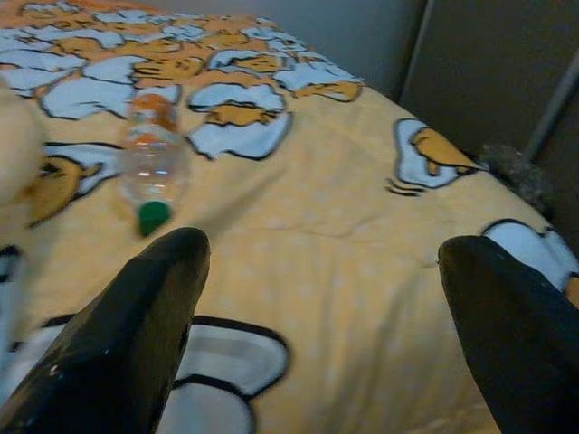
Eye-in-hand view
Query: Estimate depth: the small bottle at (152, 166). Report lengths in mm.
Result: 331
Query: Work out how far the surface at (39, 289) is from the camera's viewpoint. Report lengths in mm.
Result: 238
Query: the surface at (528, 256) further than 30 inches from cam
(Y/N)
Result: N.
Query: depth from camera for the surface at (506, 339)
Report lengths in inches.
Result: 2.9
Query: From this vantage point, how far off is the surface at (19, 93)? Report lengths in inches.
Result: 18.9
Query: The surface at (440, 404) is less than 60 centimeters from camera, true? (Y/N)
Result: Y.
